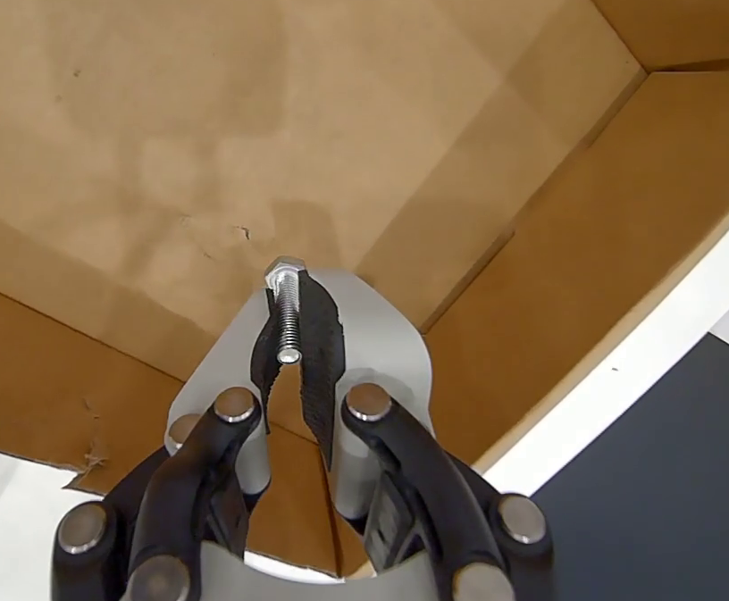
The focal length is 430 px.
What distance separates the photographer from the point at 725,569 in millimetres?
615

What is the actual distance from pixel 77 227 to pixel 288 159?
0.076 meters

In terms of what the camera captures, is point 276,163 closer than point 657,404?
Yes

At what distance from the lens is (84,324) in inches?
5.95

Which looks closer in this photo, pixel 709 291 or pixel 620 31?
pixel 620 31

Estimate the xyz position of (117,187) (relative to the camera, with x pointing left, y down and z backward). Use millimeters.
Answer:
(84, -37, -136)

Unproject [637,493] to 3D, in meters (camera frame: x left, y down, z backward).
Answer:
(-0.470, 0.339, -0.763)

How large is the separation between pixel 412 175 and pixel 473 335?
0.062 m

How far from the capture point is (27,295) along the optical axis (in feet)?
0.465

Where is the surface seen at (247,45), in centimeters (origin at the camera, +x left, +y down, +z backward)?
(3.7, -7.8, -12.8)

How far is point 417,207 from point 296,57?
0.065 meters

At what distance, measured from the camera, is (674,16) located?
130 mm

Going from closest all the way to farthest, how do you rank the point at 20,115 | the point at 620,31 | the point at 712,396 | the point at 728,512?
the point at 20,115 < the point at 620,31 < the point at 728,512 < the point at 712,396

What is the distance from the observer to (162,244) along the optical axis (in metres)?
0.147

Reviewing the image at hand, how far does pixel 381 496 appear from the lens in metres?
0.085

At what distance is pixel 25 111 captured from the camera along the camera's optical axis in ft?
0.395

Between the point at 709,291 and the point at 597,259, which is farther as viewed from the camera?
the point at 709,291

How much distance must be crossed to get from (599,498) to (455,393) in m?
0.834

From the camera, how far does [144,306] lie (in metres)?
0.155

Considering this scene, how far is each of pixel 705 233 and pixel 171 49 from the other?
0.522 ft

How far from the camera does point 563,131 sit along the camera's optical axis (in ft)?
0.532

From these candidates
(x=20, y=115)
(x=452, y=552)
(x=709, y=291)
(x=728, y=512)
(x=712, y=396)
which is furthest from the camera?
(x=712, y=396)

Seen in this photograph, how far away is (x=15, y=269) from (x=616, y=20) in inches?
8.83
